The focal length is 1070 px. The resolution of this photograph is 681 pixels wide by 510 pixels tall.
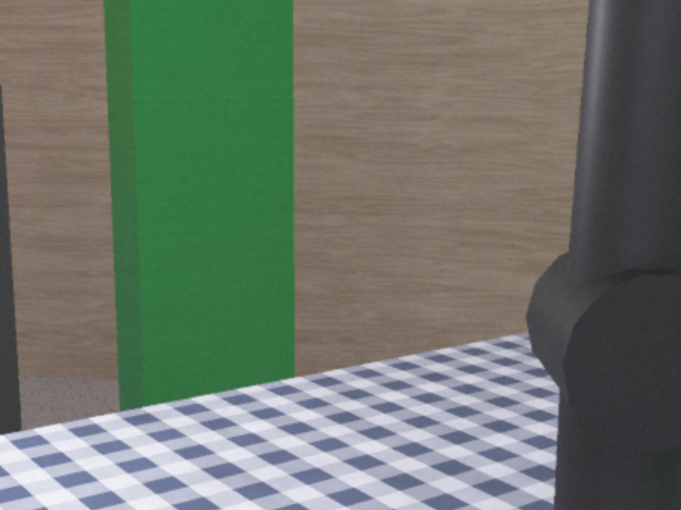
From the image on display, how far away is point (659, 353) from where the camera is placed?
38.7 centimetres

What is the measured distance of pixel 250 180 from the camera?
1.871 meters

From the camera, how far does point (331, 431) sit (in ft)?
2.915

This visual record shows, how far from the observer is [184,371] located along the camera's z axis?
1851 millimetres

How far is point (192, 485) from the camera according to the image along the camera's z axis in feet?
2.545

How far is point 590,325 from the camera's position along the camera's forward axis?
0.384 metres
